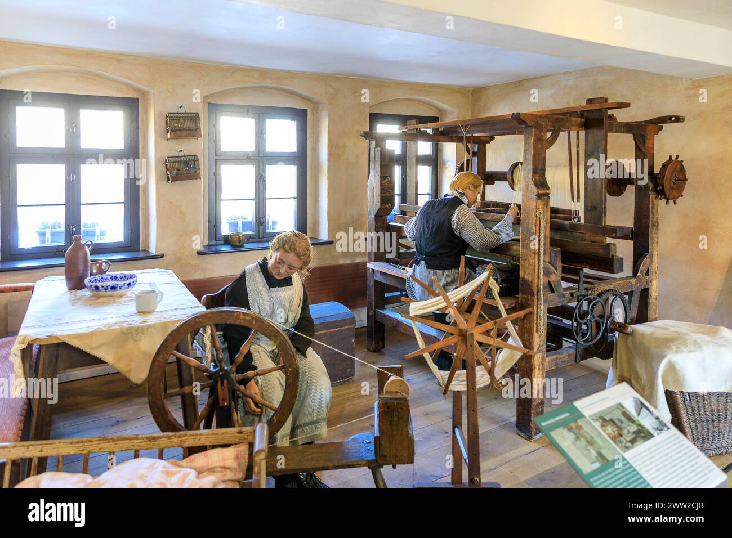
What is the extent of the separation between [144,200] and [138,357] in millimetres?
2925

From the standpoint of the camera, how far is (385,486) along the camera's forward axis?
90.6 inches

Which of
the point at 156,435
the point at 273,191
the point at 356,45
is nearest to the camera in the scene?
the point at 156,435

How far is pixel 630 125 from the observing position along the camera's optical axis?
4086 mm

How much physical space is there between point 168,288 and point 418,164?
4029 millimetres

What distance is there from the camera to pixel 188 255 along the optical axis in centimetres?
542

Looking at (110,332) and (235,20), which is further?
(235,20)

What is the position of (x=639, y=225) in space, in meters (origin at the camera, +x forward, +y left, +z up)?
(4.30, -2.00, 0.31)

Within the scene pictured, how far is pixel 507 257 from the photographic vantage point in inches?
171

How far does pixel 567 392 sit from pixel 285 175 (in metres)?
3.49

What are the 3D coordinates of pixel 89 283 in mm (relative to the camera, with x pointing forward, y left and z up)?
(3369, 1582, -82)

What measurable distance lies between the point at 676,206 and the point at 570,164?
1.39m

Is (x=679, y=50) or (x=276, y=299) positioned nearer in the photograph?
(x=276, y=299)

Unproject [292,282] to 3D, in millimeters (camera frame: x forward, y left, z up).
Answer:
(3150, 394, -71)

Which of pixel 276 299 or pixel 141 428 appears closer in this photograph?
pixel 276 299

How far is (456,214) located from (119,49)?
3012 mm

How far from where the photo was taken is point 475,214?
4805mm

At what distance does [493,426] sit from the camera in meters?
4.00

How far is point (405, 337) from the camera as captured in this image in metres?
6.10

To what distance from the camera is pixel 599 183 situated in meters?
3.80

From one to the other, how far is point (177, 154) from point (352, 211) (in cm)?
195

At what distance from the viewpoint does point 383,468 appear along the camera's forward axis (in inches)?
137

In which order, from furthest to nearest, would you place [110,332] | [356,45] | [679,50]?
[356,45] > [679,50] > [110,332]
